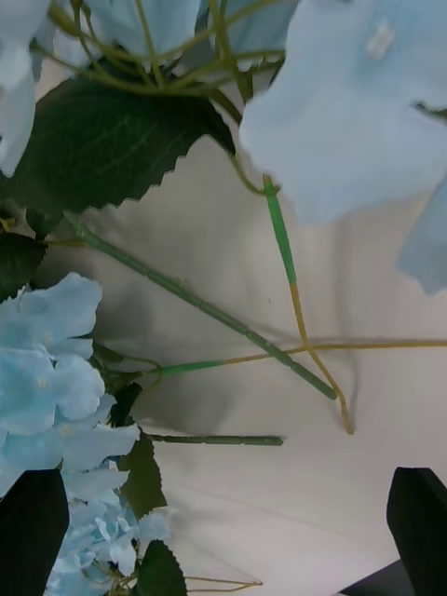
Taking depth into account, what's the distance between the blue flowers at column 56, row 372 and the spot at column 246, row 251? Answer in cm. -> 10.7cm
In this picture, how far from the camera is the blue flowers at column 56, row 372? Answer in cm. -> 15.9cm
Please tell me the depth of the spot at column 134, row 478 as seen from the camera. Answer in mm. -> 261mm
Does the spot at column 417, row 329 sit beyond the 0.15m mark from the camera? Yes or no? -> Yes
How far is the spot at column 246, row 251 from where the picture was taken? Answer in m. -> 0.189m
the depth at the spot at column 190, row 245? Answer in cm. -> 19.3cm
